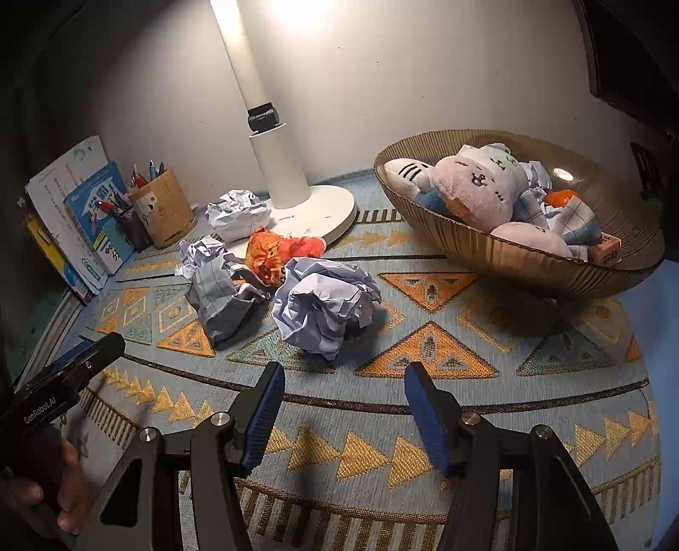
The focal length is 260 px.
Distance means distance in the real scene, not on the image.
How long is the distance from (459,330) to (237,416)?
0.138 m

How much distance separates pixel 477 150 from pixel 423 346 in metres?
0.140

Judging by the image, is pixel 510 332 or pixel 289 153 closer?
pixel 510 332

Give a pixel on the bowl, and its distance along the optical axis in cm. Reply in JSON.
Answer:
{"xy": [509, 259], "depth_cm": 10.4}

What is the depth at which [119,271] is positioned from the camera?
38.8cm

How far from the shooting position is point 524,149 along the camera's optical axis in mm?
226

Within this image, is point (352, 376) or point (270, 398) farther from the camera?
point (352, 376)

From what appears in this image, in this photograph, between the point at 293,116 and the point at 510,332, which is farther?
the point at 293,116

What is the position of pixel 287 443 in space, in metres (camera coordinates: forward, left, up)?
(0.130, 0.031, -0.082)

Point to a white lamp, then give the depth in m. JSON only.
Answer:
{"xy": [323, 216], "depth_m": 0.263}

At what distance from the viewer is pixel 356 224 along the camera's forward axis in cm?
26.9

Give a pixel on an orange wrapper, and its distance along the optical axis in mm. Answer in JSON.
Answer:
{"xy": [276, 250], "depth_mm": 201}

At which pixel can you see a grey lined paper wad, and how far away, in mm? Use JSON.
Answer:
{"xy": [221, 297], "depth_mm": 176}

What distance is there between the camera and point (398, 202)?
0.493 feet

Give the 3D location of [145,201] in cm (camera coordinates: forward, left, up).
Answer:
(31.1, 31.7, 15.9)

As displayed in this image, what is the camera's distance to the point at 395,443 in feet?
0.392

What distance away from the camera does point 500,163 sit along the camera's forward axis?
137mm

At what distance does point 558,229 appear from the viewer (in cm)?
13.0

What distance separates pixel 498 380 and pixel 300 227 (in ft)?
0.726

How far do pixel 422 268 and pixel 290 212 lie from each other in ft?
0.551

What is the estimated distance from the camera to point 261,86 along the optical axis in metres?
0.200
